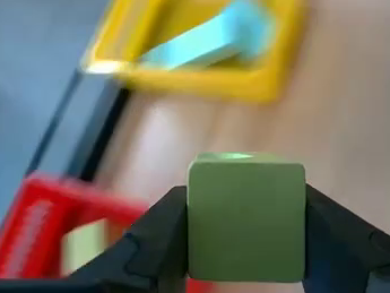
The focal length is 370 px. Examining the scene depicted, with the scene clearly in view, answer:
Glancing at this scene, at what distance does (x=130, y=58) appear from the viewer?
1.037 feet

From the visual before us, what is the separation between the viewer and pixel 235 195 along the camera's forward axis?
3.43 inches

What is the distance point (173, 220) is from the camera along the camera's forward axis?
8.2 cm

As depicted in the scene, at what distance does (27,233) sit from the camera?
271 millimetres

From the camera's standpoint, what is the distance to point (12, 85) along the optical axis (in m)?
2.181

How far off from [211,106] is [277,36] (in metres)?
0.079

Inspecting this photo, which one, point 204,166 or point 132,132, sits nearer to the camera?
point 204,166

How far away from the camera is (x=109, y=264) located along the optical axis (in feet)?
0.207

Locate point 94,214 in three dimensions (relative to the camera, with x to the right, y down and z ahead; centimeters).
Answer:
(-7.9, 5.3, 29.1)

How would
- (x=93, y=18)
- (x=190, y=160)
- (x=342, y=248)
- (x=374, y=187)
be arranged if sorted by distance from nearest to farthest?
(x=342, y=248), (x=374, y=187), (x=190, y=160), (x=93, y=18)

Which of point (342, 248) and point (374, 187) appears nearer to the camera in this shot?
point (342, 248)

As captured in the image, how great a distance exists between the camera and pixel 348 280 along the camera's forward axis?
0.066 metres

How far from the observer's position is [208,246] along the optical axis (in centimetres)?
8.8

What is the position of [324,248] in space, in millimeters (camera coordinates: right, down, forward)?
(27, 21, 76)

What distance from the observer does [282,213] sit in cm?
8.6

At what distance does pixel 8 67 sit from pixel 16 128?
521 millimetres

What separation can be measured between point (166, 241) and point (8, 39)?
2730 mm

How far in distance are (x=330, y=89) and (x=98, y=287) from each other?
233mm

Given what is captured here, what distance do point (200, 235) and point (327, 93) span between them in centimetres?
18.6

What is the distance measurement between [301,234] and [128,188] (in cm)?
22.4

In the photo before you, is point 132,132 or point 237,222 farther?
point 132,132

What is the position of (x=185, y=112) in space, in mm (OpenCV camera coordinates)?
(-8, -27, 296)

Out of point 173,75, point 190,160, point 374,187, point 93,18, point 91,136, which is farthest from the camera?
point 93,18
